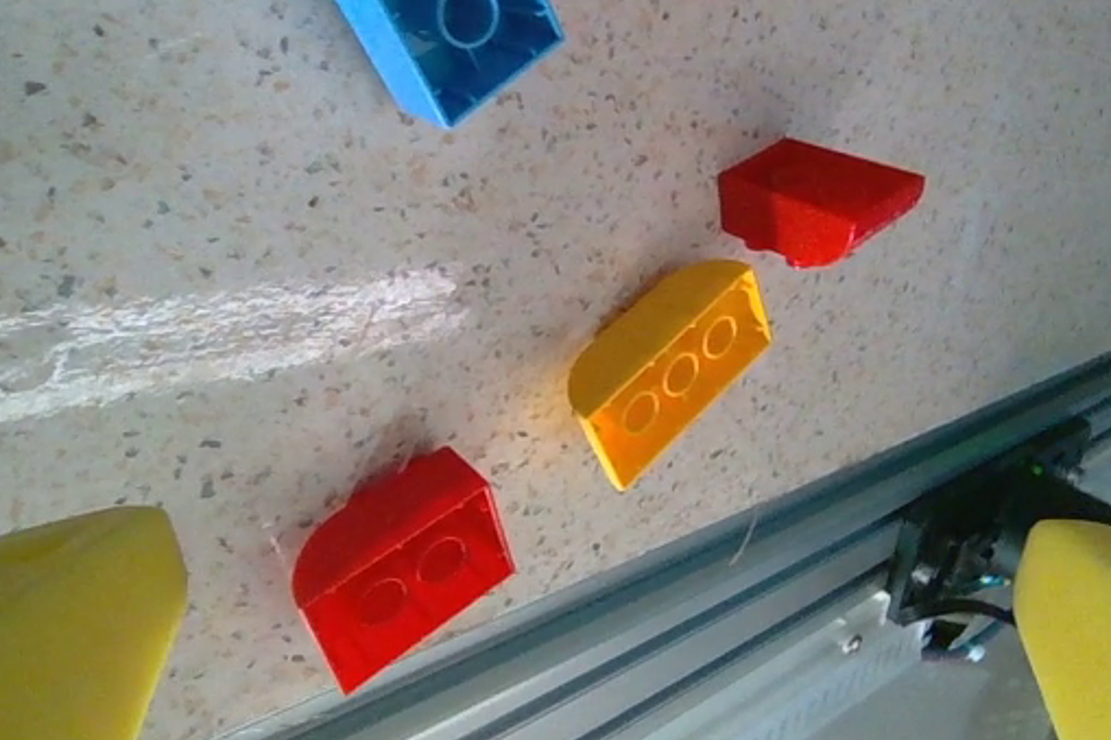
Does the red brick @ (404,564) measure narrower than 2.4 cm?
No
When the red brick @ (404,564) is moved to the orange brick @ (671,372), is the motion up or down in the image?
up
If the red brick @ (404,564) stays put, which way does the orange brick @ (671,372) go to reach it, right or left?
left
